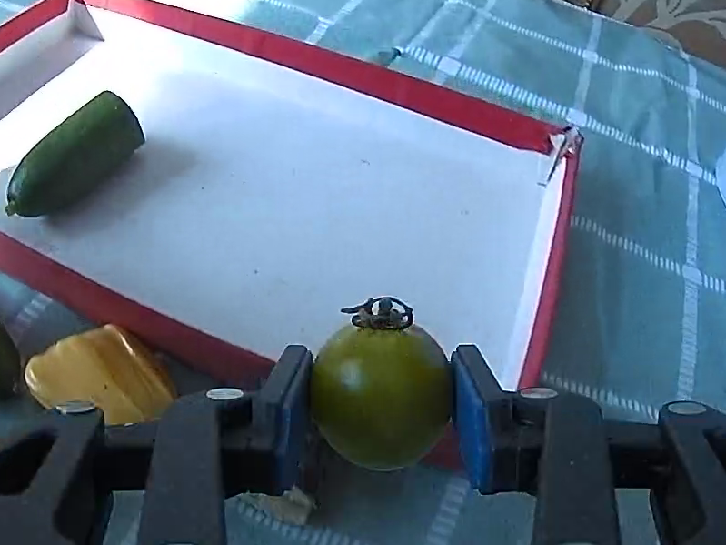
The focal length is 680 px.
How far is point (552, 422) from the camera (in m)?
0.087
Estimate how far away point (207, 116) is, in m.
0.353
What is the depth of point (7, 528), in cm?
5.6
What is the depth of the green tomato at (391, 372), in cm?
13.7
